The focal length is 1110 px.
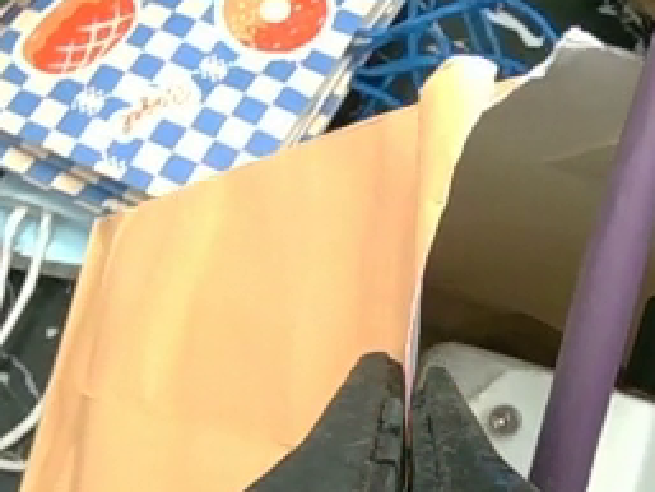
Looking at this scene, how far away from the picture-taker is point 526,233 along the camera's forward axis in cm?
19.0

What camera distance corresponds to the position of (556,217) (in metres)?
0.18

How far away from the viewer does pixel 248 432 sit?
17.0 cm

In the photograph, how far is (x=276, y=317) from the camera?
0.17m

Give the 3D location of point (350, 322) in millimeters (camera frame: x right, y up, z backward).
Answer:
(4, -11, -157)

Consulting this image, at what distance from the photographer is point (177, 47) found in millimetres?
453

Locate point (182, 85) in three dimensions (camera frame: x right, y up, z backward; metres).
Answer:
(-0.056, 0.064, -0.444)

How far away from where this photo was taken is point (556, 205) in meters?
0.18

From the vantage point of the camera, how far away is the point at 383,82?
48.8 cm

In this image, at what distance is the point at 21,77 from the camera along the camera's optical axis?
452 millimetres

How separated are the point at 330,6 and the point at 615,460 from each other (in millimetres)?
316

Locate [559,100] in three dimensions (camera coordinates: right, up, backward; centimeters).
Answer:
(3.1, 1.9, -14.3)

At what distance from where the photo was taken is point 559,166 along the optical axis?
0.537ft
